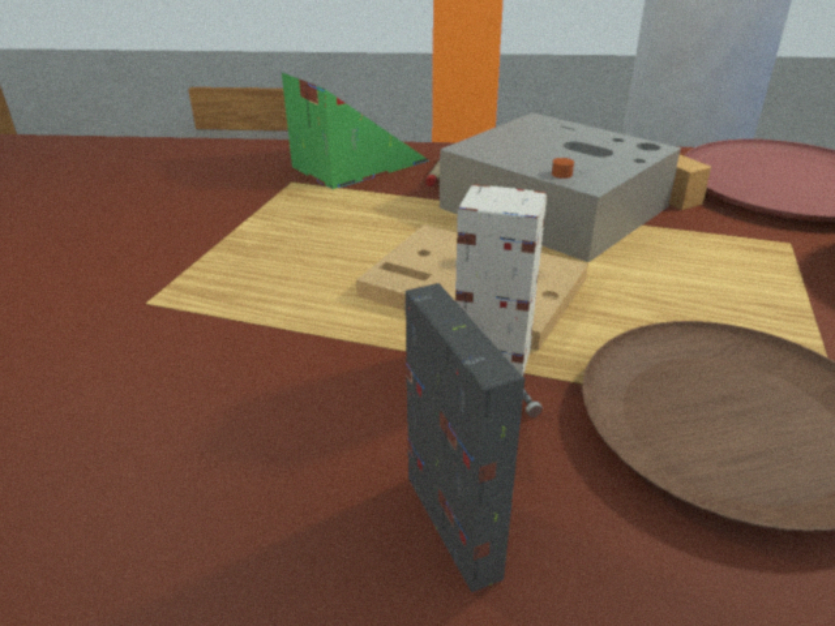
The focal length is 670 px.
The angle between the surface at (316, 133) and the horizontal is 90 deg.
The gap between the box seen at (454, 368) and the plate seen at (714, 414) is 111 mm.
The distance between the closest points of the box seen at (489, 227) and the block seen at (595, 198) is 178 mm.
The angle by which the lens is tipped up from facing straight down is 57 deg.
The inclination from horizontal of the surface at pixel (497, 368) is 0 deg.
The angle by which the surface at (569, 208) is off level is 90 deg.
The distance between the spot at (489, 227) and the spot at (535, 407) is 142 mm.
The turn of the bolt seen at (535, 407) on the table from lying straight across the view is 73 deg.
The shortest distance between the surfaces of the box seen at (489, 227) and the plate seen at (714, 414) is 48 mm.
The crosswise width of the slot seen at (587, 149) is 33 mm.
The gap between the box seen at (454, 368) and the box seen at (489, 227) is 112 mm.
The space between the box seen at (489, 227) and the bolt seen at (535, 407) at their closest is 11 mm.
